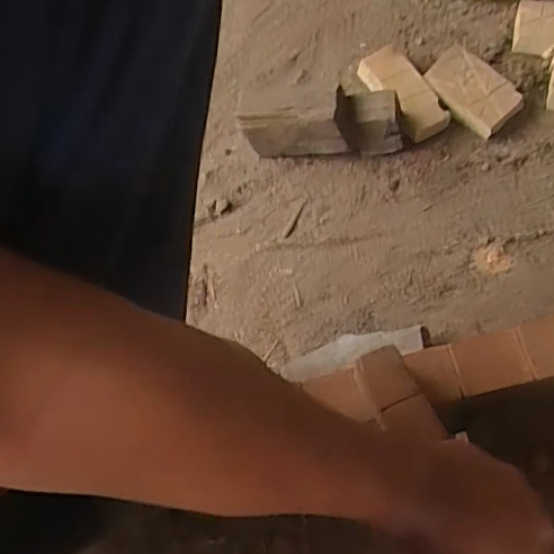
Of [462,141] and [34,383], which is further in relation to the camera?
[462,141]

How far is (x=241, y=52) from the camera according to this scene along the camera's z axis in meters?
0.689

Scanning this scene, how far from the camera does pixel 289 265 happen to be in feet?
1.960

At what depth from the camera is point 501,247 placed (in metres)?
0.586

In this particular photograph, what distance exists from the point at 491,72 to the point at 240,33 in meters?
0.264

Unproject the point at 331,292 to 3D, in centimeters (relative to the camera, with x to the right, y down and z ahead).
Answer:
(4.9, 1.4, 58.3)

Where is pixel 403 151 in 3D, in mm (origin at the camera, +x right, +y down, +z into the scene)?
(123, -122, 633)

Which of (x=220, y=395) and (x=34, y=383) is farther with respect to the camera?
(x=220, y=395)

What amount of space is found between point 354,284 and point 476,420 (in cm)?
15.8

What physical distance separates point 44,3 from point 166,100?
0.066m

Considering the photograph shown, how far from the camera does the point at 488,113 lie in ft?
2.051

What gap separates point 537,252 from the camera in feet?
1.907

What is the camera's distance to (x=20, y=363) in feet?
0.588

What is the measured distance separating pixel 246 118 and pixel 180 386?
0.414m

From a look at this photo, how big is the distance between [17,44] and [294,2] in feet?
1.827

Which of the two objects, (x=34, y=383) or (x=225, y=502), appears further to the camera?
(x=225, y=502)

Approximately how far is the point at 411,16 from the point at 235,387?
0.584 metres

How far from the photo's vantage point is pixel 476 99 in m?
0.633

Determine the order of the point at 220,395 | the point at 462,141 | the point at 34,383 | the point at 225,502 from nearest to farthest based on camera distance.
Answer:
the point at 34,383
the point at 220,395
the point at 225,502
the point at 462,141

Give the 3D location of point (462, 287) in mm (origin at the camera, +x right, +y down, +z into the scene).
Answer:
(164, 9, 575)

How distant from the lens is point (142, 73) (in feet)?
0.805

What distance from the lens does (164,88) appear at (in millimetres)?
256

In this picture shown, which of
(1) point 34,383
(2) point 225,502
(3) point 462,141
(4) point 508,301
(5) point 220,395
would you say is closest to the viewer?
(1) point 34,383
